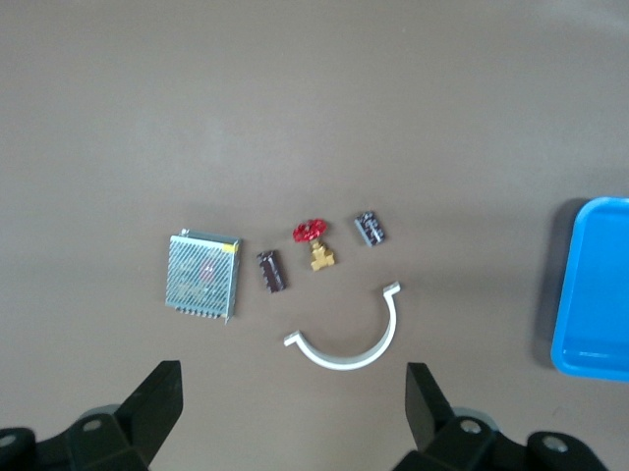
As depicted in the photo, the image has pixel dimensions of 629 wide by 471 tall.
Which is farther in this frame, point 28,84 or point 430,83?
point 28,84

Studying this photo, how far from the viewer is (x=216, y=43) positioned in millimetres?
560

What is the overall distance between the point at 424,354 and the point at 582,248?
0.927 ft

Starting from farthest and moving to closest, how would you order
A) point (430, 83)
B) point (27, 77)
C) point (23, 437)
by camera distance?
point (27, 77) > point (430, 83) > point (23, 437)

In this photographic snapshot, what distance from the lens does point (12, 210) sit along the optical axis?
0.62m

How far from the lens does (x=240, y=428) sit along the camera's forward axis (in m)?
0.65

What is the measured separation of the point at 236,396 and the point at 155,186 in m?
0.37

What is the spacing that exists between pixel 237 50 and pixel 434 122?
30.8cm

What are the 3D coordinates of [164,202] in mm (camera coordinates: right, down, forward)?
(-242, -59, 602)

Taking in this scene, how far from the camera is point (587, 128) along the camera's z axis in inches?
21.04

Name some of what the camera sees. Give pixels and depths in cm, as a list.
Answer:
- capacitors (272, 270): 58.0 cm

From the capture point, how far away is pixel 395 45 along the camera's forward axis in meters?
0.54

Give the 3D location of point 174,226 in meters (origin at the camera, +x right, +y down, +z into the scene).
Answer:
(-0.228, -0.022, 0.606)

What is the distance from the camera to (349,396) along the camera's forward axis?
62.4 cm

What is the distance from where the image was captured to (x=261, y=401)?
63.8 cm

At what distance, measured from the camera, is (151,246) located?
2.016ft

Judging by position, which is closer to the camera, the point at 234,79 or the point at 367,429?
the point at 234,79

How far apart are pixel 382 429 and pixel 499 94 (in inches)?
21.65
